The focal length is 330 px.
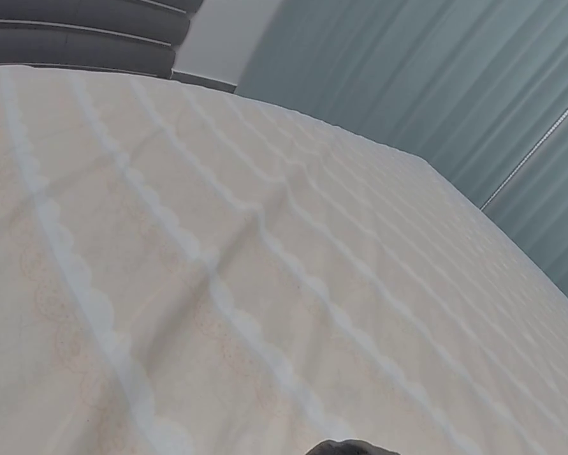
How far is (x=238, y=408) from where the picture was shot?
0.505 feet

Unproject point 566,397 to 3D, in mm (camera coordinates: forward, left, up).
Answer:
(293, -373, -217)

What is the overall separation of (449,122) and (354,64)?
0.689m

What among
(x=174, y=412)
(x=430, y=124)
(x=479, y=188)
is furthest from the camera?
(x=430, y=124)

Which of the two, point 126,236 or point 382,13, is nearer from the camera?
point 126,236

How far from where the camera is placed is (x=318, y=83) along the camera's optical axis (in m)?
2.087

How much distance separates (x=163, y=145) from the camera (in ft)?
1.132

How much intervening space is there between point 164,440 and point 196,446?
0.048ft

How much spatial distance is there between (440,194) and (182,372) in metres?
0.868

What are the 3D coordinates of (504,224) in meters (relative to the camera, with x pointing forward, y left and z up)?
(1.347, -1.021, 0.061)

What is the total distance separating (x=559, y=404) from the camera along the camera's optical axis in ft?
0.891

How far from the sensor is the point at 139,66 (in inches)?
68.44

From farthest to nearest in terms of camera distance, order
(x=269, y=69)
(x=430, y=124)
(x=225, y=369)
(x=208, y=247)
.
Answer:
(x=269, y=69) > (x=430, y=124) > (x=208, y=247) > (x=225, y=369)

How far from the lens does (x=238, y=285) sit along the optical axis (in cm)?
22.8

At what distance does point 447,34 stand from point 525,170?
2.720 ft

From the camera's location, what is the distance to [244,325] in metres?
0.202

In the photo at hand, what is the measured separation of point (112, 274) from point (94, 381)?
0.223 ft

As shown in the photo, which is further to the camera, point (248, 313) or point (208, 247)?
point (208, 247)

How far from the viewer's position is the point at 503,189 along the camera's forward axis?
4.430ft

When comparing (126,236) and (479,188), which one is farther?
(479,188)

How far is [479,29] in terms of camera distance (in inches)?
55.30

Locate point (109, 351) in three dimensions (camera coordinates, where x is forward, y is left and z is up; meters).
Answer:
(0.152, 0.087, -0.053)

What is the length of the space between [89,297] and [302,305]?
5.40 inches
